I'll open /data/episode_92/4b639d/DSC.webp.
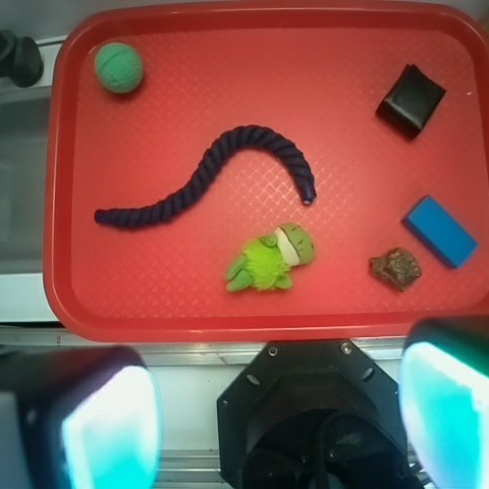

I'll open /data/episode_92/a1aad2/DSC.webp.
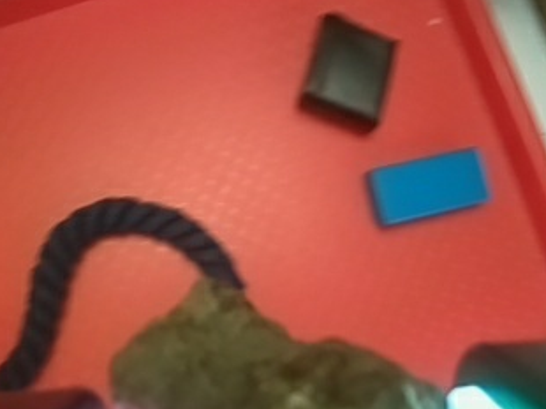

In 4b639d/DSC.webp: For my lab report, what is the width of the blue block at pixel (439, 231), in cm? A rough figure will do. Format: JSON {"answer_cm": 3}
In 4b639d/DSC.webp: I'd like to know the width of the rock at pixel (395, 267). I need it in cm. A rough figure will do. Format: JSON {"answer_cm": 3}
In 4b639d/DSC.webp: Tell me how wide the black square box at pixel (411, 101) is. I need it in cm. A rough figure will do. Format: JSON {"answer_cm": 4}
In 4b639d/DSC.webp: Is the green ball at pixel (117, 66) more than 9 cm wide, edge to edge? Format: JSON {"answer": false}
